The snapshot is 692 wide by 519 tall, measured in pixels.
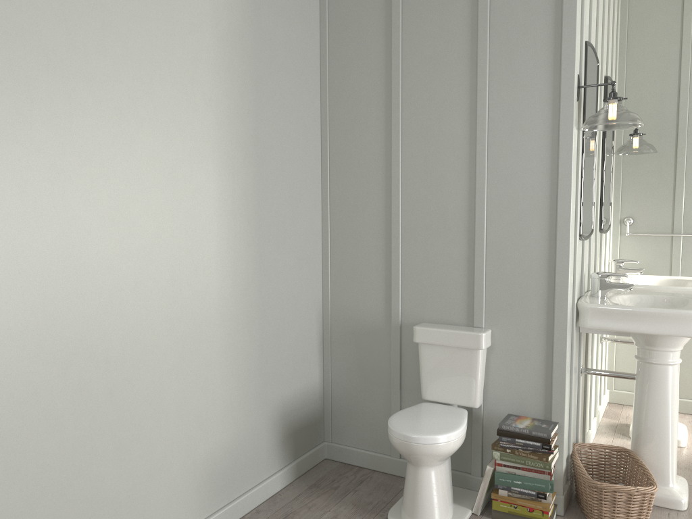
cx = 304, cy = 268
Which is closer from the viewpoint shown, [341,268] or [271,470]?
[271,470]

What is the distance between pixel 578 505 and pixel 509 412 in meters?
0.51

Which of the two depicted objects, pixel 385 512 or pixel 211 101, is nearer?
pixel 211 101

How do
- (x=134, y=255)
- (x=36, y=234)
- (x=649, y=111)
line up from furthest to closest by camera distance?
(x=649, y=111) > (x=134, y=255) > (x=36, y=234)

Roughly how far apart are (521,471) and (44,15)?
7.80 ft

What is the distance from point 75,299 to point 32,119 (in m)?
0.54

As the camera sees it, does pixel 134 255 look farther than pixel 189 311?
No

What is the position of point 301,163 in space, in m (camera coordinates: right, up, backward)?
(-0.01, 0.51, -2.88)

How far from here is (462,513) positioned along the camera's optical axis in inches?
100

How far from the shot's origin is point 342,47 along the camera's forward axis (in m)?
2.92

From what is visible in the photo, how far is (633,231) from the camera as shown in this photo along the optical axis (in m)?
3.87

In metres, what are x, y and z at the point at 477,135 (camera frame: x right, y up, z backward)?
(0.76, 0.58, -2.60)

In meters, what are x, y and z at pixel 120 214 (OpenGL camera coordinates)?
(-0.60, 0.18, -1.97)

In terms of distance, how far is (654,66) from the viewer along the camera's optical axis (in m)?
3.73

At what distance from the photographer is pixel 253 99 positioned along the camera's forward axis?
2.54 metres

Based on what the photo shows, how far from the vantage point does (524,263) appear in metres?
2.55

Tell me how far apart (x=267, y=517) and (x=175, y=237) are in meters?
1.28

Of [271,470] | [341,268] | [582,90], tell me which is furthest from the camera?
[341,268]

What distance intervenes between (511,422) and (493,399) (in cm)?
19

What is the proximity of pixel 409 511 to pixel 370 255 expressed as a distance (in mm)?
1173

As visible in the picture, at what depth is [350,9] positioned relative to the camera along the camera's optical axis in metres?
2.88

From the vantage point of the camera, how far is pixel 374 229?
2.92m

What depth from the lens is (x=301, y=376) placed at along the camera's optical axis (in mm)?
2961
